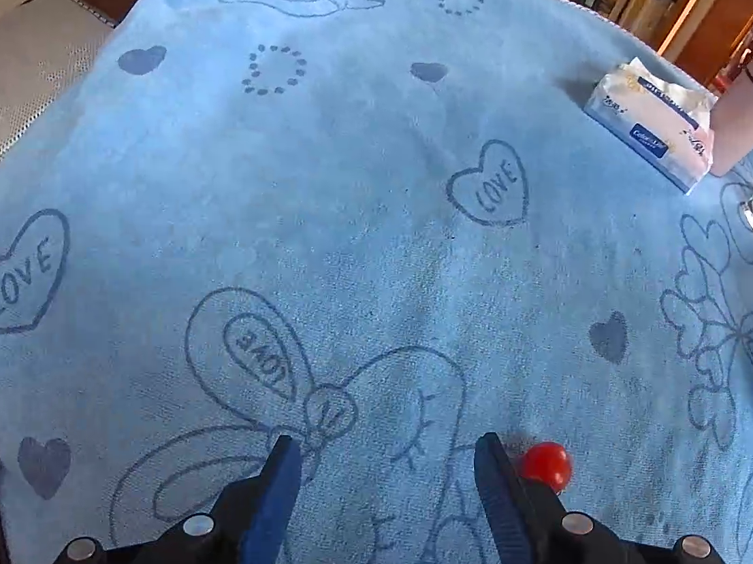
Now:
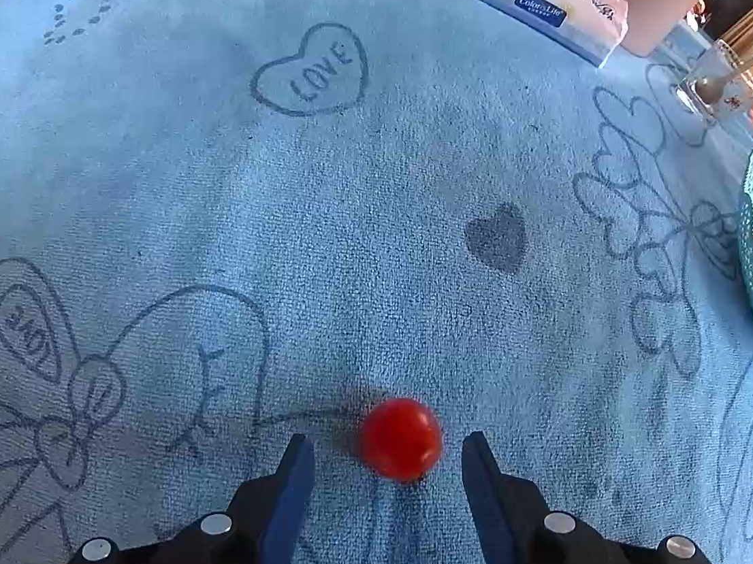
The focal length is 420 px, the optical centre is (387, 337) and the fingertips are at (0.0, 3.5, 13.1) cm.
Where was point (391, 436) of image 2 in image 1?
[543, 466]
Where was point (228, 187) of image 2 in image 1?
[438, 275]
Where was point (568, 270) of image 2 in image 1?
[651, 364]
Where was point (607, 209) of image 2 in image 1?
[681, 320]
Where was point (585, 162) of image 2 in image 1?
[670, 281]
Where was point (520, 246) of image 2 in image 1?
[623, 345]
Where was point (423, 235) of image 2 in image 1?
[565, 331]
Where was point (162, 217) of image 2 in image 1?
[387, 288]
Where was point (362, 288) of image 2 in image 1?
[527, 364]
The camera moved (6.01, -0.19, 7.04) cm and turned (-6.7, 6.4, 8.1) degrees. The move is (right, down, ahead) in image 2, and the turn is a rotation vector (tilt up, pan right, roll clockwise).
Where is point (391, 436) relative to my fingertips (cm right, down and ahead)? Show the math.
Same point in image 1: (543, 466)
Lens distortion: too large to triangulate
Estimated depth: about 13.0 cm
Right of the camera = (x - centre x) * depth / focal length = (391 - 387) * 13.0 / 420 = 0.1 cm
Down from the camera = (y - centre y) * depth / focal length = (436 - 337) * 13.0 / 420 = 3.1 cm
Offset = (right, down, depth) - fingertips = (0.1, 3.1, 13.0) - (0.0, 3.5, 13.1) = (0.1, -0.4, -0.1) cm
Would the fingertips close on that exact spot? yes
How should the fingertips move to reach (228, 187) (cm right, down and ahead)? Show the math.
Same point in image 1: (438, 275)
Lens distortion: too large to triangulate
Estimated depth: about 15.2 cm
Right of the camera: about -6.4 cm
Down from the camera: about -6.0 cm
Offset = (right, down, depth) - fingertips = (-6.4, -6.0, 15.2) - (0.0, 3.5, 13.1) = (-6.4, -9.5, 2.1) cm
Would the fingertips close on that exact spot? no
